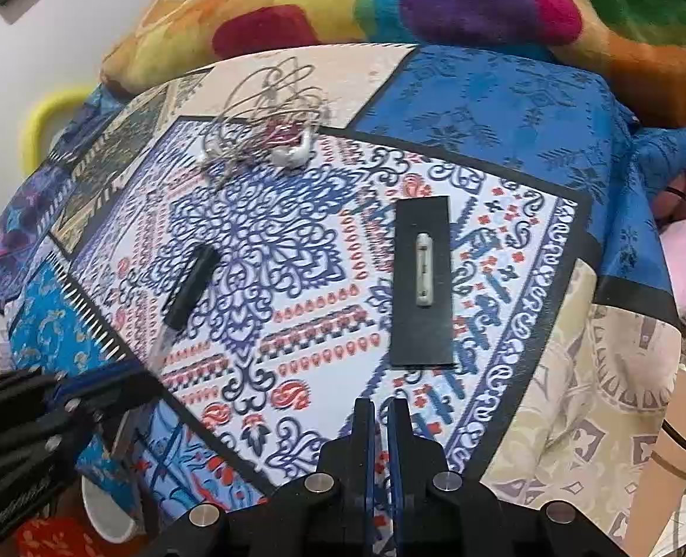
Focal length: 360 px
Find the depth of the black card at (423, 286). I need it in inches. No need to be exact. 6 inches.
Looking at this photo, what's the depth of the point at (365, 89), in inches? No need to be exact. 8 inches.
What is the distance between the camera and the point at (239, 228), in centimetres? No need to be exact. 19 centimetres.
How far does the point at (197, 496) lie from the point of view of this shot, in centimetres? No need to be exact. 13 centimetres.
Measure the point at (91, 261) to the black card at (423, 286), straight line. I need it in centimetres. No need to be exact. 26 centimetres.
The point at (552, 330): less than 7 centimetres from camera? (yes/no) No.
